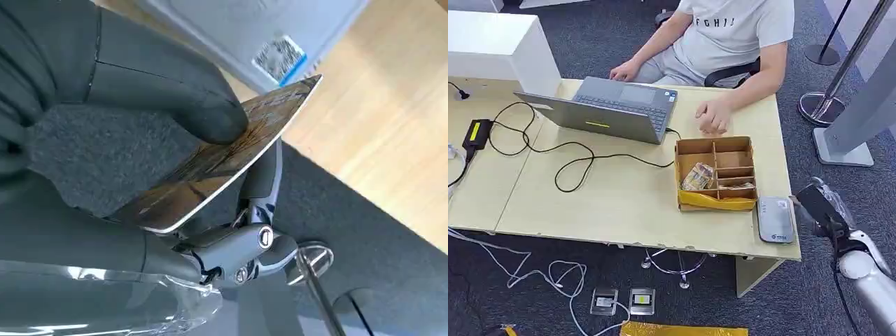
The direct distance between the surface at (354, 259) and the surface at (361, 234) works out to 202 millimeters.
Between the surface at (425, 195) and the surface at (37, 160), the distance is 983 millimeters.
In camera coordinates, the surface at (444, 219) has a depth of 327 millimeters.
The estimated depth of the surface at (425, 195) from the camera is 300 millimeters.
